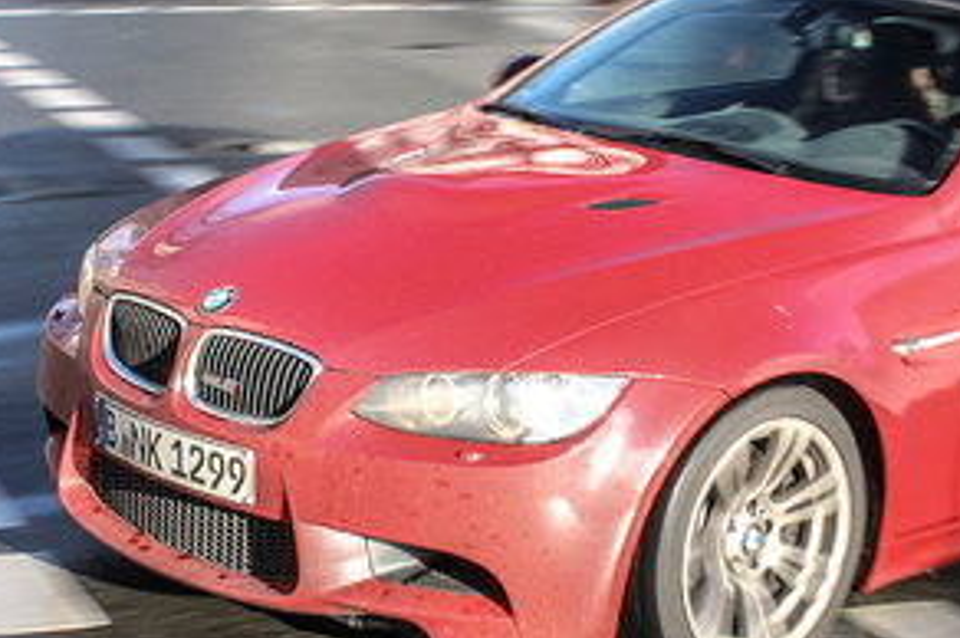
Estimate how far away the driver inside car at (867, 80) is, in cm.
554.7
